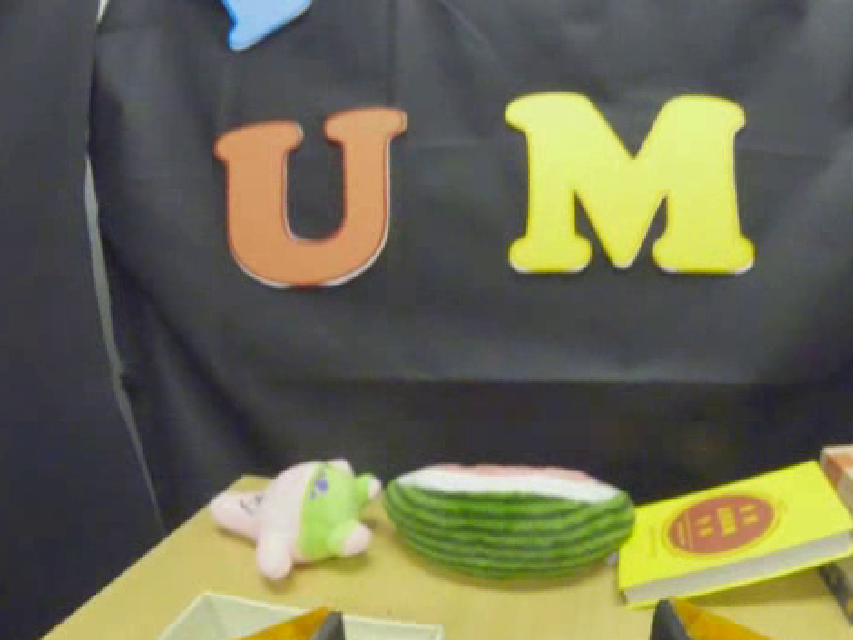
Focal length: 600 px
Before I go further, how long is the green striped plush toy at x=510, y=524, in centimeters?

Around 29.1 cm

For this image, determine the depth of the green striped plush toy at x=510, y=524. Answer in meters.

Around 0.643 m

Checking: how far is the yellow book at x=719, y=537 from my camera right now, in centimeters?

Around 64.3 cm

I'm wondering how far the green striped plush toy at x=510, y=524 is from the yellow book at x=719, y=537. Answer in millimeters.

Around 245 mm

